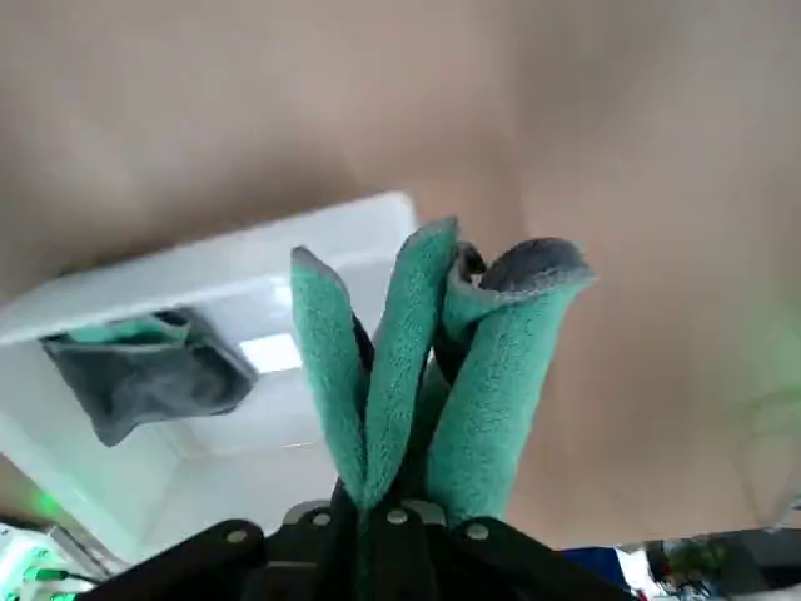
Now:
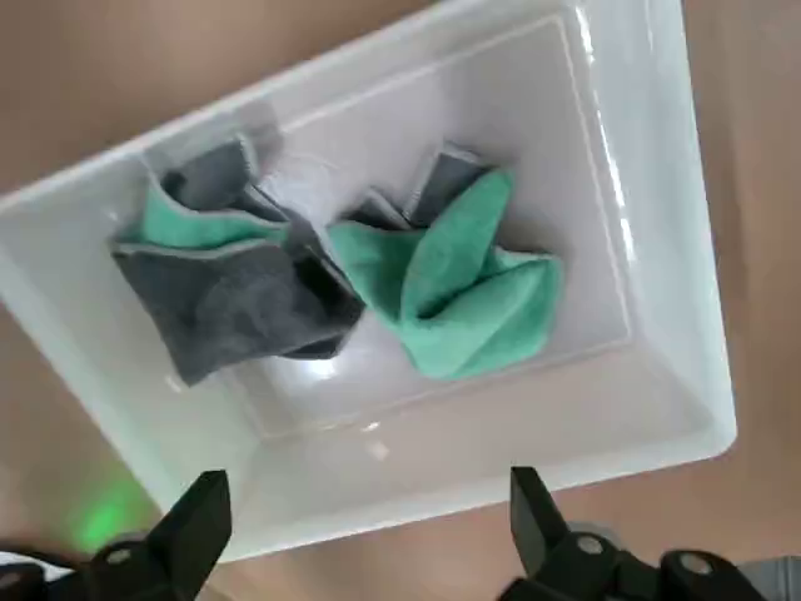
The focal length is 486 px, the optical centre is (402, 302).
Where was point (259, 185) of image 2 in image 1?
hidden
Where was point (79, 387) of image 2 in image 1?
[19, 456]
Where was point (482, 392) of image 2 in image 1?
hidden
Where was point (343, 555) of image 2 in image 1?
hidden
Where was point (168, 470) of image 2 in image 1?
[97, 502]
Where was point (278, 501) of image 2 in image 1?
[189, 517]
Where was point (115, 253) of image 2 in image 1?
[45, 346]
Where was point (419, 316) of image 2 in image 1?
moved
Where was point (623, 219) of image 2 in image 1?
hidden
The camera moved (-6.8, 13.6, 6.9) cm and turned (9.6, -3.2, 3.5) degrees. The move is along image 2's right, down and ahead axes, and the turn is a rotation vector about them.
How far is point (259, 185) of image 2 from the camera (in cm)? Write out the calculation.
In image 1: hidden, so can't triangulate
Depth ≈ 30.7 cm
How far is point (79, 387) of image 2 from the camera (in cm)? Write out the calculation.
In image 1: (19, 456)
Lens distortion: small
Corrected for the turn = (19, 456) rotated by (-9.6, 3.2, -3.5) degrees = (48, 566)
Disparity in y = 566 - 387 = 179 px
Pixels from centre = 566 - 302 = 264 px
Depth = (focal length * move down - pixels from centre * move ahead) / disparity = (486 * 13.6 - 264 * 6.9) / 179 = (6609.6 - 1821.6) / 179 = 4788 / 179 = 26.7 cm
